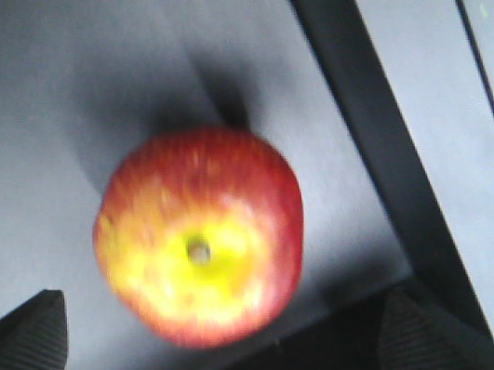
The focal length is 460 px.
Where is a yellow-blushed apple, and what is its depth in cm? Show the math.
Location: (198, 227)
Endpoints: (93, 237), (302, 237)
Size in pixels = 302 - 93 = 209 px
Real size ~ 6.5 cm
Depth = focal length * real size / size in pixels = 460 * 6.5 / 209 = 14.3 cm
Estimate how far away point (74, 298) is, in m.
0.22
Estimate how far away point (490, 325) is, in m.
0.16
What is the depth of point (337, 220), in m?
0.21
